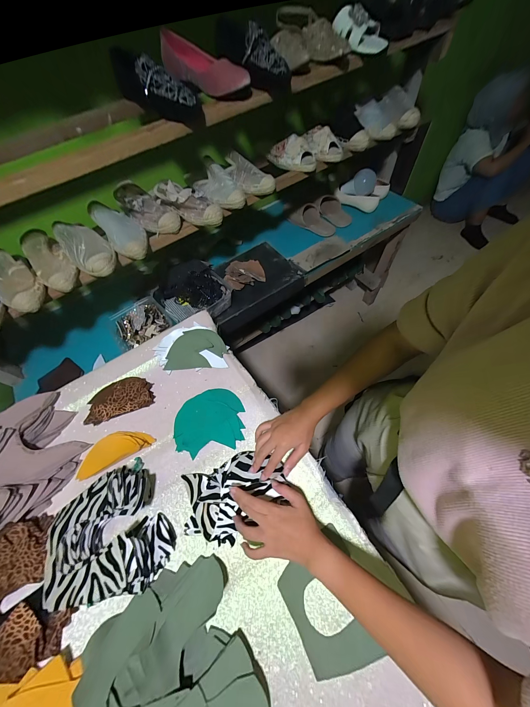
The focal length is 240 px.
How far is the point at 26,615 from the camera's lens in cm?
35.7

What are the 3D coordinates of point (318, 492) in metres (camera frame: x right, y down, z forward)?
(0.096, 0.248, 0.439)

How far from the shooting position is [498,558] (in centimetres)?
17.1

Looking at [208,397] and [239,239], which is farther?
[239,239]

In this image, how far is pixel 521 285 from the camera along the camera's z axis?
0.587 feet

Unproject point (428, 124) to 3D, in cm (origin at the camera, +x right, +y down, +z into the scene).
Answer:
(85.6, -119.8, 128.2)

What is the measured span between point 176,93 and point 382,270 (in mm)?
1165

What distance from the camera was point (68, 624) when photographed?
1.214ft

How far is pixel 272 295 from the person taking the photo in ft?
2.650

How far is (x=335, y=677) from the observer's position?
1.087ft

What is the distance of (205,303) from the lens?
716 mm

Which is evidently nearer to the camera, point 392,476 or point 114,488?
point 392,476

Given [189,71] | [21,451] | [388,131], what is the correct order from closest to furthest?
[21,451]
[189,71]
[388,131]

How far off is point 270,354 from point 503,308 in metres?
1.177

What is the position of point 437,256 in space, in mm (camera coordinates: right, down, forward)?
(1180, -659, 1672)

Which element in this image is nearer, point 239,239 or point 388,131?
point 388,131

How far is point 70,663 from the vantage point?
1.130 ft

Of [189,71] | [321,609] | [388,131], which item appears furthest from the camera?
[388,131]

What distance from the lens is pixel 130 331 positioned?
727 mm

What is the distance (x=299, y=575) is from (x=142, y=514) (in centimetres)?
28.6

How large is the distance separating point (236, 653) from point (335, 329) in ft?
4.330

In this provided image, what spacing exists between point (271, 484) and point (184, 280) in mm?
593

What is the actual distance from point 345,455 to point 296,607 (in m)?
0.301
